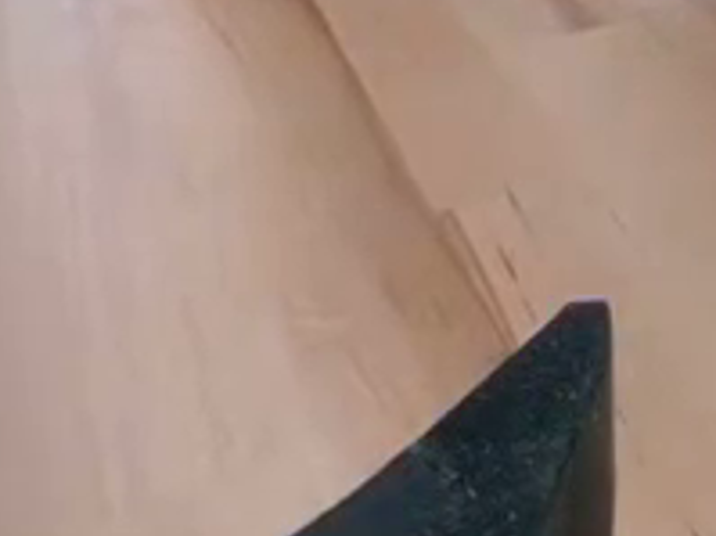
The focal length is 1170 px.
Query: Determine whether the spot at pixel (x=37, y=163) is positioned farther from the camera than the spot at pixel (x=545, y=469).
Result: yes
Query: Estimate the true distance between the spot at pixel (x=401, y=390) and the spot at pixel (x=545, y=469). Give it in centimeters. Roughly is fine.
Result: about 20 centimetres
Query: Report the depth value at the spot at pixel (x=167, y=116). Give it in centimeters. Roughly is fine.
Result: about 36 centimetres
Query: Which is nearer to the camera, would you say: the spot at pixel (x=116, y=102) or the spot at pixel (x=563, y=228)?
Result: the spot at pixel (x=563, y=228)
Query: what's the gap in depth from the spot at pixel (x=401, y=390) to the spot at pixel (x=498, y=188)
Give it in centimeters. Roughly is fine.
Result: about 5 centimetres
